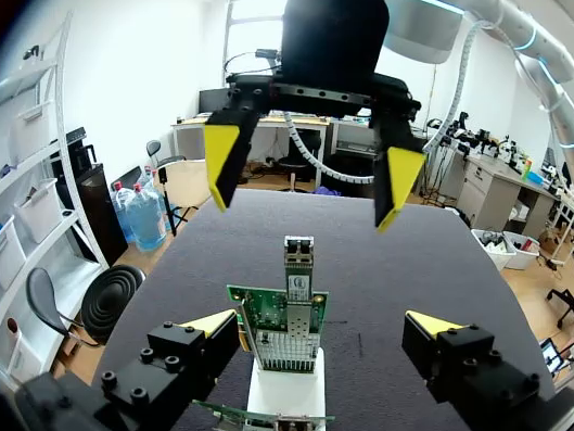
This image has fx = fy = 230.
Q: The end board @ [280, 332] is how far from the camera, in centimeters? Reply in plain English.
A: The z-distance from the camera to the end board @ [280, 332] is 15.6 cm.
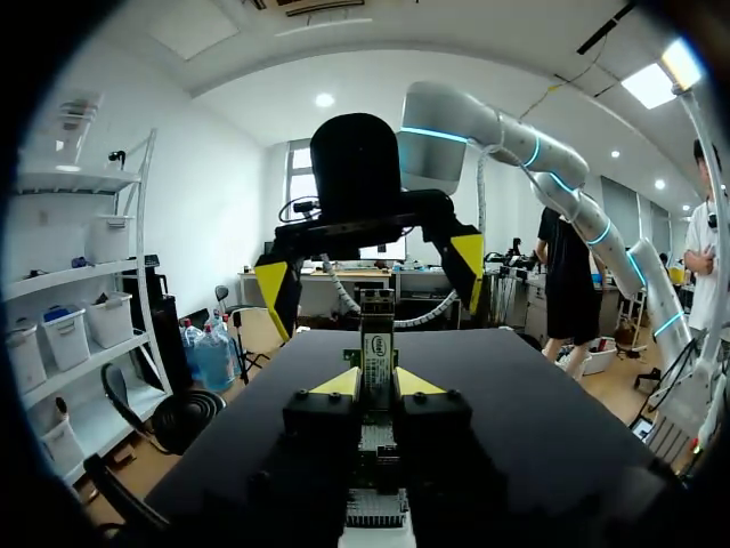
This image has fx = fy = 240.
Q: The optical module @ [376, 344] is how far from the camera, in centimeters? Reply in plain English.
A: The z-distance from the camera to the optical module @ [376, 344] is 12.3 cm.
